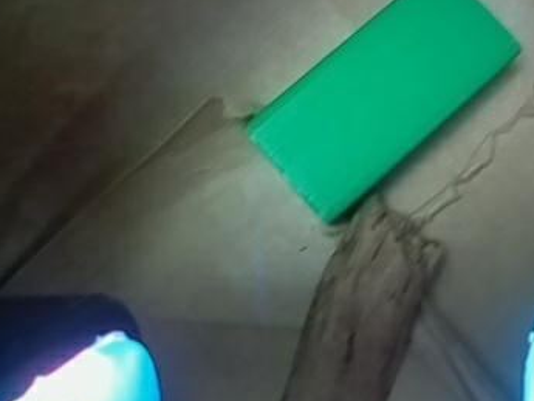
(1) With x growing to the right, is centre_x minus the green block at pixel column 366, row 106's x greater than zero?
A) yes
B) no
Solution: B) no
(2) Before grasping, the arm should get the green block at pixel column 366, row 106 into the image centre. Should the camera yaw left or right?
A) left
B) right
Solution: B) right
